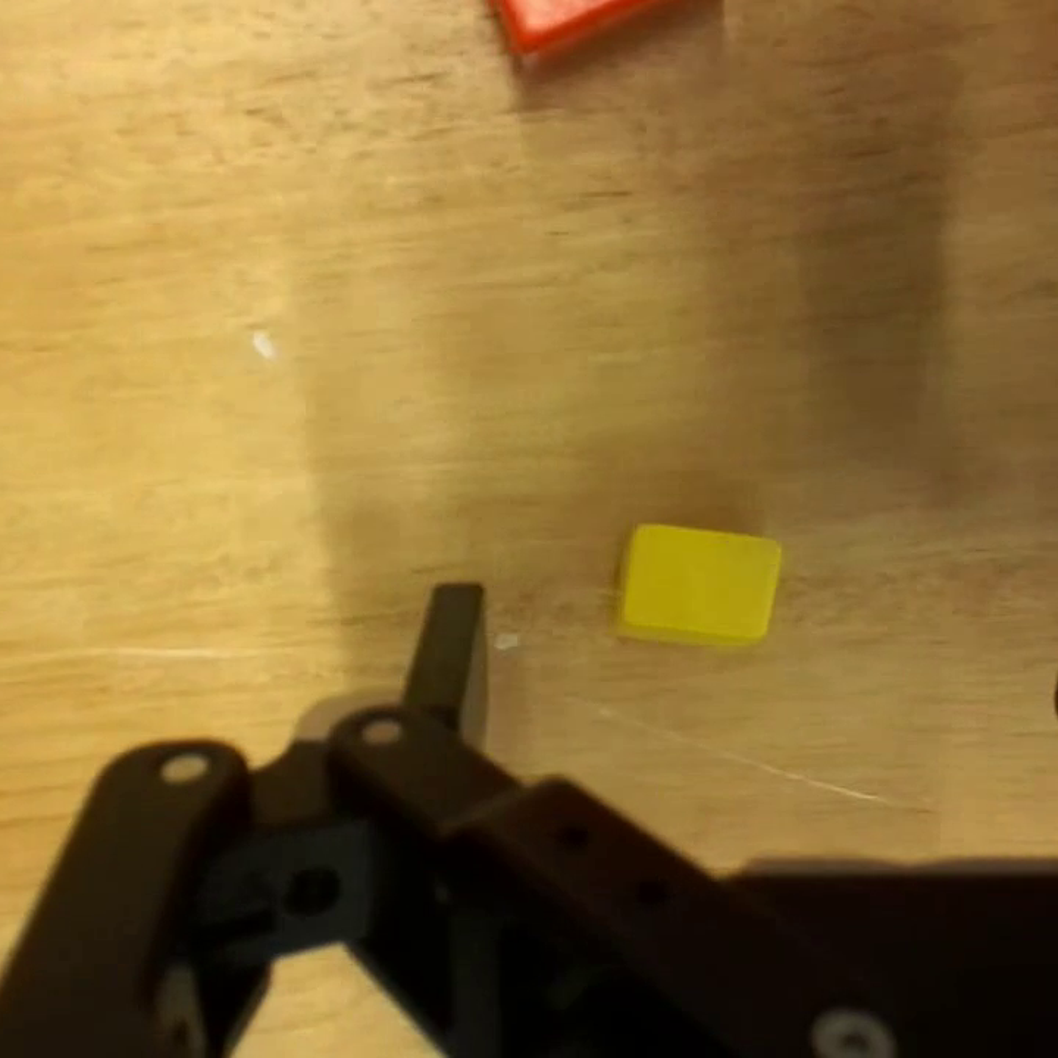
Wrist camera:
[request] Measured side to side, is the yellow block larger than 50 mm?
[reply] Nope.
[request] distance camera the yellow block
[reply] 201 mm.
